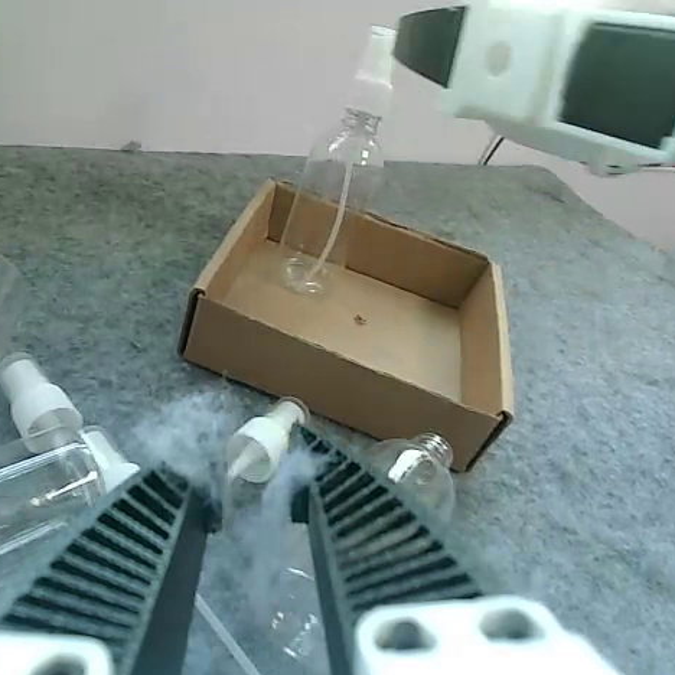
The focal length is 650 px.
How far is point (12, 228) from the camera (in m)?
0.373
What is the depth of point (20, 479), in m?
0.247
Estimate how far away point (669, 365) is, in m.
0.442
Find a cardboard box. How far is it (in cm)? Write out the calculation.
Position in the image: (343, 382)
Edges: (211, 260), (512, 379)
Apparent span = sqrt((512 - 211)^2 + (379 - 260)^2) = 324 px
Actual span ≈ 15.6 cm
Distance = focal length * actual span / apparent span = 650 * 15.6 / 324 = 31.3 cm
